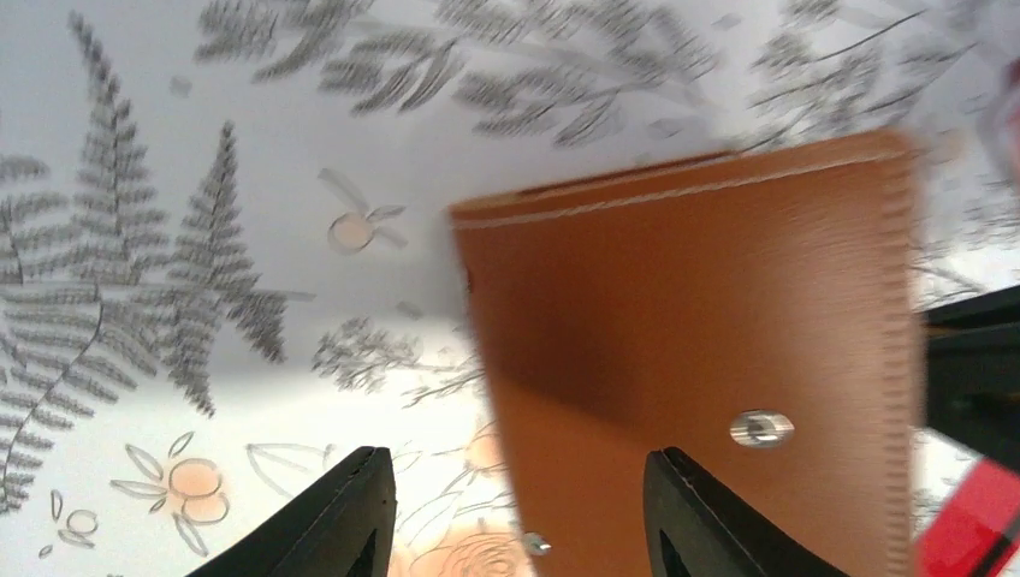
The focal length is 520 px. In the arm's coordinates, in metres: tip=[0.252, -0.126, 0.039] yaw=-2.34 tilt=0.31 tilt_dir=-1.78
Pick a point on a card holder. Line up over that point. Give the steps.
Card holder: pixel (688, 297)
Where the gripper would land: (489, 401)
Error right in the image ≈ 0.034 m
Error up in the image ≈ 0.030 m
Image right, in the arm's axes = (cos(yaw), sin(yaw)) = (cos(-2.34), sin(-2.34)) = (-0.696, -0.718)
Image up, in the arm's axes = (-sin(yaw), cos(yaw)) = (0.718, -0.696)
Move = error right · image right + error up · image up = 0.034 · (-0.696, -0.718) + 0.030 · (0.718, -0.696) = (-0.002, -0.045) m
New position = tip + move = (0.252, -0.126) + (-0.002, -0.045) = (0.250, -0.171) m
Distance to move = √((-0.002)² + (-0.045)²) = 0.045 m
Lined up already (within 0.02 m)? 0.045 ≥ 0.02, so no
